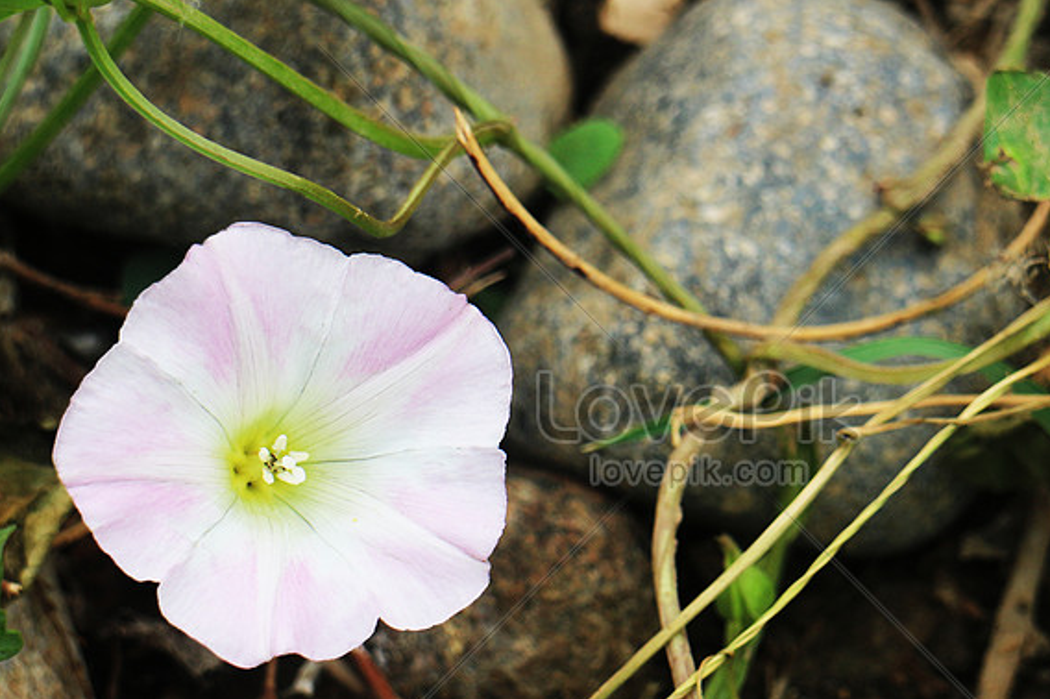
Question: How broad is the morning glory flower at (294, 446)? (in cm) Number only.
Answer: 4.4

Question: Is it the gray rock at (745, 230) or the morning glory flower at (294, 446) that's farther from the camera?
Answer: gray rock

